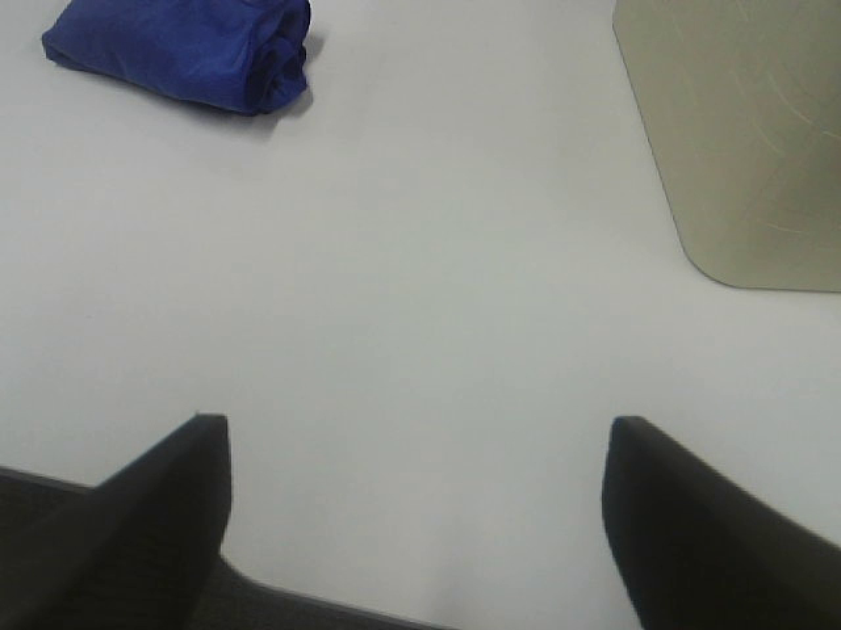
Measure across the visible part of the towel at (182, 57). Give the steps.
True span ≈ 18.9 cm
Endpoints: (49, 57), (304, 57)
Span in pixels = 304 - 49 = 255 px
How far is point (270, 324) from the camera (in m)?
0.388
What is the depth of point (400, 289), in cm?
40.7
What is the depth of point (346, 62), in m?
0.525
